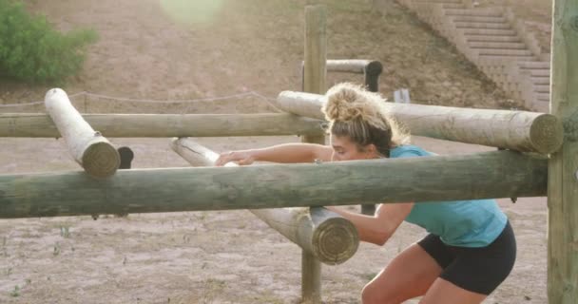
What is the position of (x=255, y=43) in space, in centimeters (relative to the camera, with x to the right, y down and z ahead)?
(-85, -274, 2005)

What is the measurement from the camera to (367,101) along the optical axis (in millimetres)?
3113

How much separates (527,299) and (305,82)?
7.27 ft

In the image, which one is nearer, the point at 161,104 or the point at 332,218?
the point at 332,218

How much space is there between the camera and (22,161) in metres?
11.5

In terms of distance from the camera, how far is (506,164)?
10.2 ft

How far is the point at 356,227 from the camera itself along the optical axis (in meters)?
2.78

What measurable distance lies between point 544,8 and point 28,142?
54.0 feet

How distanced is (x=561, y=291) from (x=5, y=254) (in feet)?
16.6

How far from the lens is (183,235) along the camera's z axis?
7699 millimetres

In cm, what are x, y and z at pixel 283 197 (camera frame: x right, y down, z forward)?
(-2, 16, 288)

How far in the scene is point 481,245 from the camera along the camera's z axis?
10.8ft

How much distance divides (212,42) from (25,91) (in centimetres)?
492

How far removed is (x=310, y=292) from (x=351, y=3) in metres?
18.4

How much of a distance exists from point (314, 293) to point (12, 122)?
7.57 feet

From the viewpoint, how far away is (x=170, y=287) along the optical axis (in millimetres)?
5855

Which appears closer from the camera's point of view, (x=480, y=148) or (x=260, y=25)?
(x=480, y=148)

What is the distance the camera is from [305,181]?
2.89m

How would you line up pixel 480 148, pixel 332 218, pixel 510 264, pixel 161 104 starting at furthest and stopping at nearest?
1. pixel 161 104
2. pixel 480 148
3. pixel 510 264
4. pixel 332 218

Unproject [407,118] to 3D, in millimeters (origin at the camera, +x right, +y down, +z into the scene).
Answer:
(594, -169, 3992)

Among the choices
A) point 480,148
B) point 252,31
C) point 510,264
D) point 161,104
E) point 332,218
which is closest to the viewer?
point 332,218

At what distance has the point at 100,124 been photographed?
543 cm

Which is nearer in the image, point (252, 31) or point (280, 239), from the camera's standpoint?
point (280, 239)
